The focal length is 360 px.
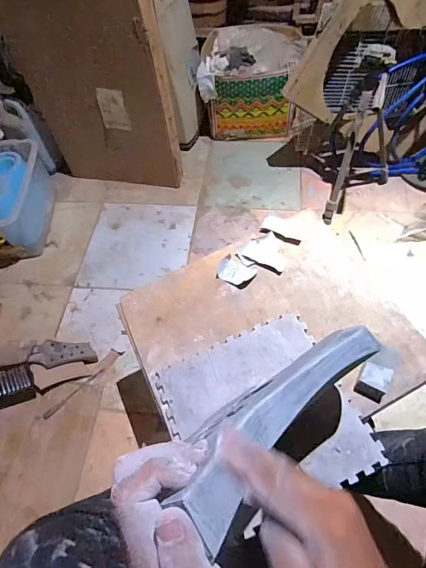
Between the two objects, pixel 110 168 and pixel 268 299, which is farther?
pixel 110 168

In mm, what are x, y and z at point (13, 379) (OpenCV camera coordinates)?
(-584, 279, 1063)

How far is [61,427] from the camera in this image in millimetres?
1062

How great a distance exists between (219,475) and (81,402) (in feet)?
3.166

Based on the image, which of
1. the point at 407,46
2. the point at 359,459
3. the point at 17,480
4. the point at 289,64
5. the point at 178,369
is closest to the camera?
the point at 359,459

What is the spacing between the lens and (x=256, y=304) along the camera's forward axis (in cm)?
75.8

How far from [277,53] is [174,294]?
3.756 ft

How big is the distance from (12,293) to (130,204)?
544 mm

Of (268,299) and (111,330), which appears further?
(111,330)

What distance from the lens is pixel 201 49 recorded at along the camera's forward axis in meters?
1.483

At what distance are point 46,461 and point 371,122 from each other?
1.472m

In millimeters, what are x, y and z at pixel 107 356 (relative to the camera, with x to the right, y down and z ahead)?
(-333, 227, 1140)

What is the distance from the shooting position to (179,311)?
2.536ft

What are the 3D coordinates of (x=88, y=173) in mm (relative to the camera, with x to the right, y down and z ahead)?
(-536, -476, 1565)

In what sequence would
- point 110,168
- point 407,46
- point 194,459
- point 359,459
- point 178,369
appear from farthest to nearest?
point 110,168
point 407,46
point 178,369
point 359,459
point 194,459

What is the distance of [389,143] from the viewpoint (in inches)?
52.69

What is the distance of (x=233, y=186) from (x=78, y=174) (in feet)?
2.212

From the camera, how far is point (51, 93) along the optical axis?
4.592 ft

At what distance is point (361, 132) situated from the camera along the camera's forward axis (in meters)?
1.275

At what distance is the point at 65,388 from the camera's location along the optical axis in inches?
43.17

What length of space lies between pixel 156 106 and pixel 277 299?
2.814 ft

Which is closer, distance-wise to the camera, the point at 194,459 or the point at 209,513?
the point at 209,513

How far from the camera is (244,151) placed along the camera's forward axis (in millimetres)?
1569
